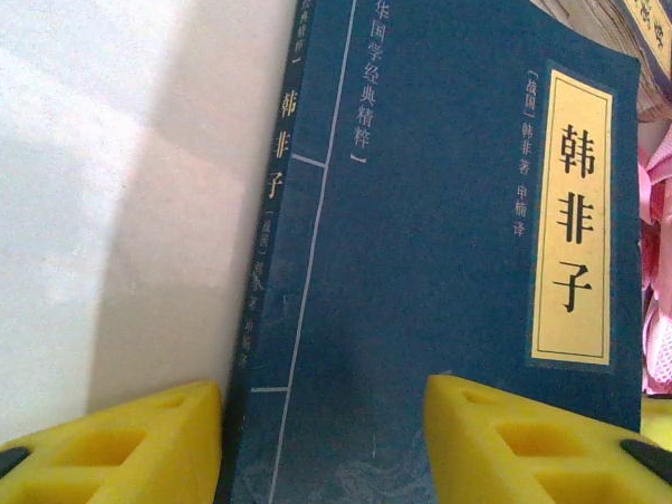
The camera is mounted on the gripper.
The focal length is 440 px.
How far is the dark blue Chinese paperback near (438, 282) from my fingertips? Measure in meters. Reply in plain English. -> The gap from the gripper tips to the dark blue Chinese paperback near (438, 282) is around 0.040 m.
